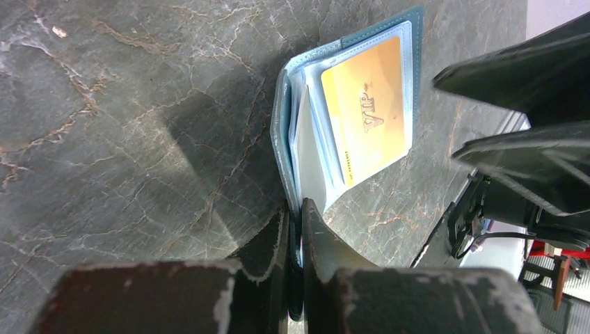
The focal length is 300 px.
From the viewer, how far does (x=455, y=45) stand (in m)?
0.316

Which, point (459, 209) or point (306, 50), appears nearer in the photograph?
point (306, 50)

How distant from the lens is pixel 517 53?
0.146m

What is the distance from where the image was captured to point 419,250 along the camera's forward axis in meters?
0.335

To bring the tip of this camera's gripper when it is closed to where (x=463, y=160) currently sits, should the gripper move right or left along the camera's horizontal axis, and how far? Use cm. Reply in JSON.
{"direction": "right", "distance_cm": 7.9}

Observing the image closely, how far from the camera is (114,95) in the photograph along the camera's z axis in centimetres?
11.3

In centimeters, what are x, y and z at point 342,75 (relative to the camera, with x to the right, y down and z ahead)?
(2.3, -5.0, 16.2)

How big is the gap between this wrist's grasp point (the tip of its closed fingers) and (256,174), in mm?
30

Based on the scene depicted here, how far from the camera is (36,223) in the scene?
103mm

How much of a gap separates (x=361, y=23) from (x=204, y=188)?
153 millimetres

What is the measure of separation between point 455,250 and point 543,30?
0.426m

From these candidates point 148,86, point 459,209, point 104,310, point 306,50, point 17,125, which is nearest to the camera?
point 104,310

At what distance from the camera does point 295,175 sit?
0.414 ft

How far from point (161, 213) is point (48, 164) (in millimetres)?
45

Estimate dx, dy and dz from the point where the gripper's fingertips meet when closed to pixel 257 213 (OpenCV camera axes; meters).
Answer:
(-0.022, 0.007, 0.020)

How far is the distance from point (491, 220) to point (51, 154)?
0.510 m

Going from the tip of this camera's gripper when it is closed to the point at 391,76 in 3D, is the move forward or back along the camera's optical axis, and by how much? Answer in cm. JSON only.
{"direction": "forward", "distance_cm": 2.9}

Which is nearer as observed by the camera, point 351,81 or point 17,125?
point 17,125

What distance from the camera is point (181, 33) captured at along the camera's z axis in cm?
12.6

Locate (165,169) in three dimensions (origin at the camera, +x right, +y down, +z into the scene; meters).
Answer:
(-0.058, 0.001, 0.131)

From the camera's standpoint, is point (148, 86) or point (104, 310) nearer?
point (104, 310)

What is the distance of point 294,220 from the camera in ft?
0.413

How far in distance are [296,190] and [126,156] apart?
2.72 inches

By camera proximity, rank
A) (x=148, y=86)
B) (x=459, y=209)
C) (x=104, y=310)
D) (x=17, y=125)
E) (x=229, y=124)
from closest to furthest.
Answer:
(x=104, y=310) < (x=17, y=125) < (x=148, y=86) < (x=229, y=124) < (x=459, y=209)

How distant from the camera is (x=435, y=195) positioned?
0.340m

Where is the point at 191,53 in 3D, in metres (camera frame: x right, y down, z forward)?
(-0.047, -0.050, 0.130)
